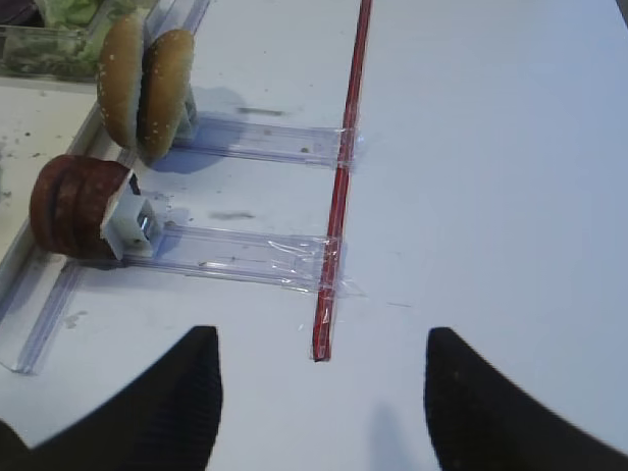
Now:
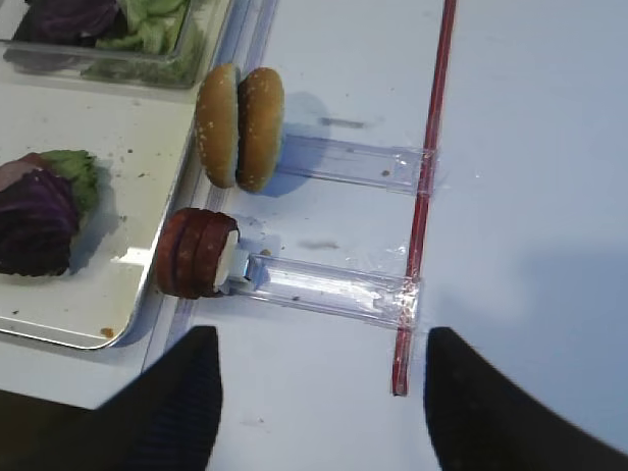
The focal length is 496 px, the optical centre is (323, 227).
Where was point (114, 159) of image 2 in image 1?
[8, 141]
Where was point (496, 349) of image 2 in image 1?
[428, 306]
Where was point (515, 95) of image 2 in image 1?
[427, 90]
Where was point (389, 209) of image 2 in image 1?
[309, 181]
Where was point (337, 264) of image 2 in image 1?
[252, 232]
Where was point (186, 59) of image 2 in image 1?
[100, 49]
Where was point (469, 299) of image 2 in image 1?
[395, 259]
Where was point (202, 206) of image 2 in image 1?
hidden
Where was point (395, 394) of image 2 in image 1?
[316, 359]
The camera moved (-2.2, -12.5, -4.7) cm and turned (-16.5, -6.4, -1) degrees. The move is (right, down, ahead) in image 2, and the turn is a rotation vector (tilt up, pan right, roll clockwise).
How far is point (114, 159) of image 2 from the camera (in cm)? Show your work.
Same point in image 1: (8, 141)
Lens distortion: small
Corrected for the turn = (8, 141) rotated by (16.5, 6.4, 1) degrees = (58, -13)
Disparity in y = -13 - 159 = -172 px
Pixels from centre = -13 - 227 = -240 px
Depth = (focal length * move down - pixels from centre * move ahead) / disparity = (496 * (-12.5) - (-240) * (-4.7)) / (-172) = (-6200 - 1128) / (-172) = -7328 / (-172) = 42.6 cm
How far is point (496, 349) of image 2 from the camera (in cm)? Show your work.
Same point in image 1: (428, 306)
Lens distortion: small
Corrected for the turn = (428, 306) rotated by (16.5, 6.4, 1) degrees = (487, 165)
Disparity in y = 165 - 349 = -184 px
Pixels from centre = 165 - 227 = -62 px
Depth = (focal length * move down - pixels from centre * move ahead) / disparity = (496 * (-12.5) - (-62) * (-4.7)) / (-184) = (-6200 - 291.4) / (-184) = -6491.4 / (-184) = 35.3 cm
